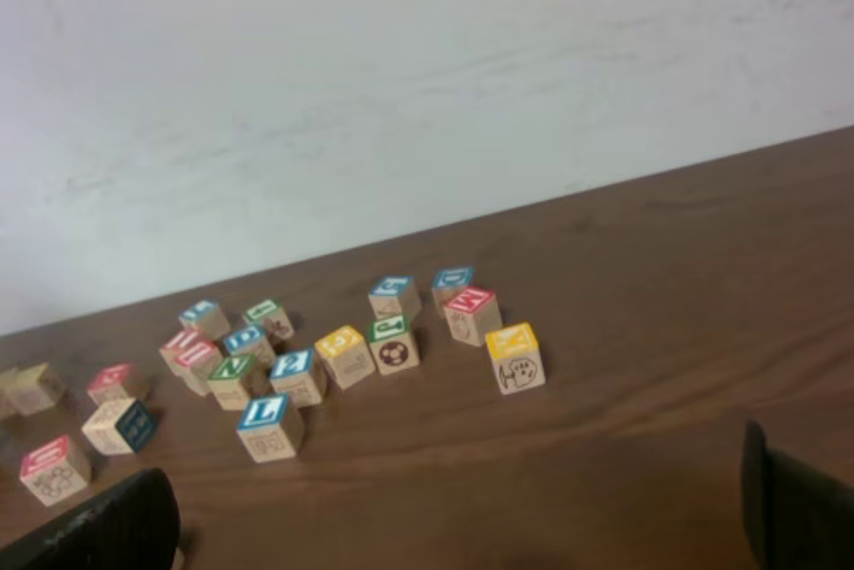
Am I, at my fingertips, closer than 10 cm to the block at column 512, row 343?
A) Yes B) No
B
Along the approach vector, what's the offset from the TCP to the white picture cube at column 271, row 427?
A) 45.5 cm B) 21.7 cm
B
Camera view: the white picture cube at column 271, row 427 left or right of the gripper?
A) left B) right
A
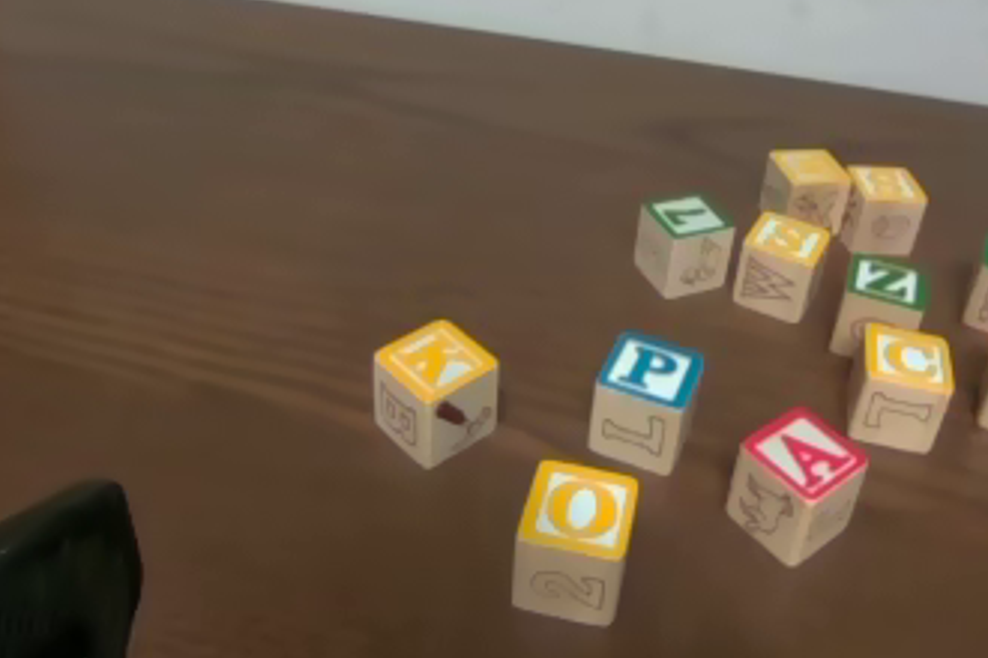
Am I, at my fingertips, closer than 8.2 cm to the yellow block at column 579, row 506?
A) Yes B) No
B
